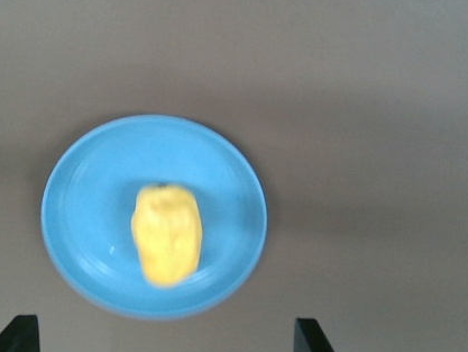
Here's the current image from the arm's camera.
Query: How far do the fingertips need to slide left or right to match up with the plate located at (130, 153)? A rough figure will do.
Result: 5 cm to the left
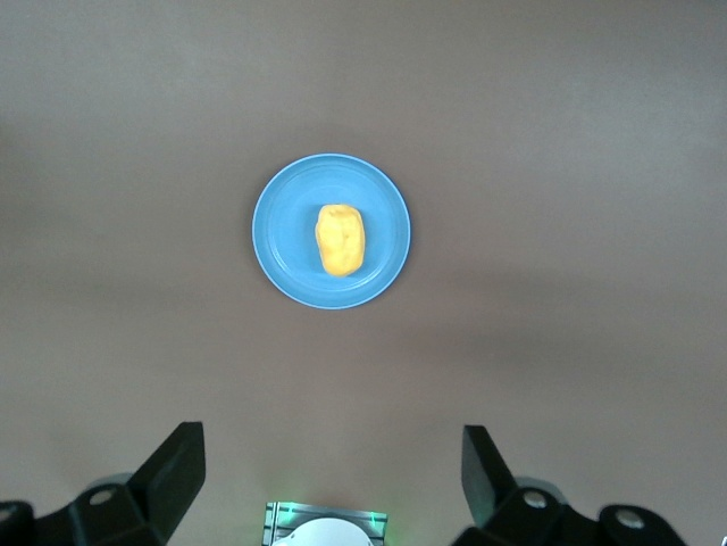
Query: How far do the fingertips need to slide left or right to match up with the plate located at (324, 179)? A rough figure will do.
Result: 4 cm to the left
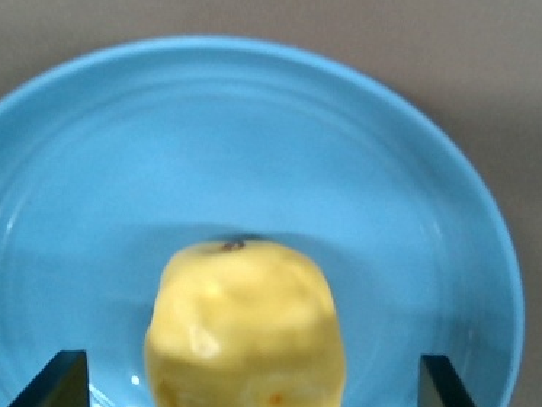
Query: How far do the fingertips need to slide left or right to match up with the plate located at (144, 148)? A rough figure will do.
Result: 4 cm to the left
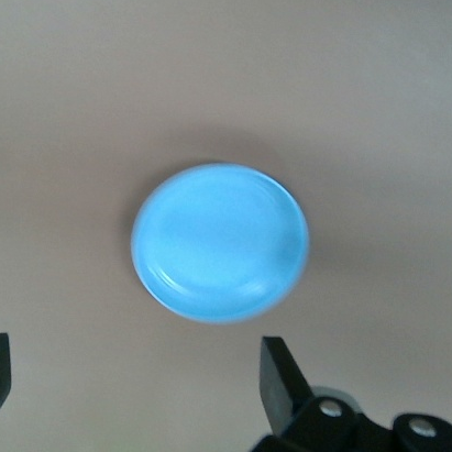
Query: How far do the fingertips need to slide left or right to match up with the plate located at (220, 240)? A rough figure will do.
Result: 8 cm to the right
